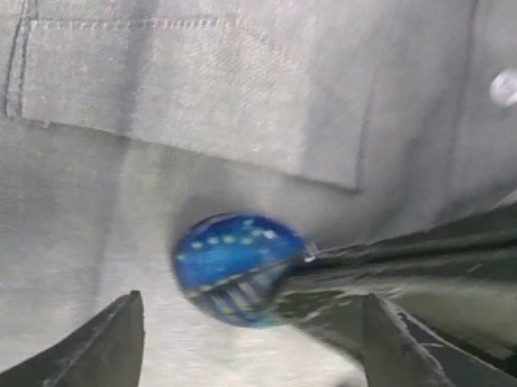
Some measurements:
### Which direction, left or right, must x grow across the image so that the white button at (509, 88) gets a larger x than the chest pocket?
right

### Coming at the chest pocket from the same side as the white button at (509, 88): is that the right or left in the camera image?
right

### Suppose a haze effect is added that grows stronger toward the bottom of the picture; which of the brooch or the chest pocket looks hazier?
the brooch

